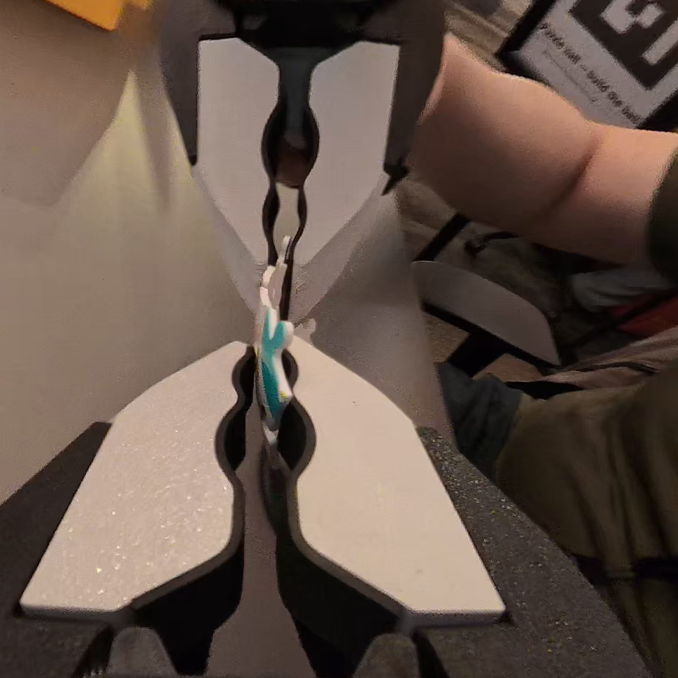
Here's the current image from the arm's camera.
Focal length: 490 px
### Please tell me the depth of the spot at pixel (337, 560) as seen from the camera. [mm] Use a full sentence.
The distance from the camera to the spot at pixel (337, 560) is 68 millimetres.

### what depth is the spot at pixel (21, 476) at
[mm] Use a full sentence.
The range from the camera to the spot at pixel (21, 476) is 166 millimetres.

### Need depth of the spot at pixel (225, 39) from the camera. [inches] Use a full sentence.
In this image, the depth of the spot at pixel (225, 39) is roughly 6 inches.

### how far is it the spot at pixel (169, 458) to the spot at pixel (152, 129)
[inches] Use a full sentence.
In the real scene, the spot at pixel (169, 458) and the spot at pixel (152, 129) are separated by 12 inches, point to point.

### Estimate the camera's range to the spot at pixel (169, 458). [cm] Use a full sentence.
Measured from the camera, the spot at pixel (169, 458) is 8 centimetres away.

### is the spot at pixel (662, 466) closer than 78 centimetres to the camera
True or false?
true

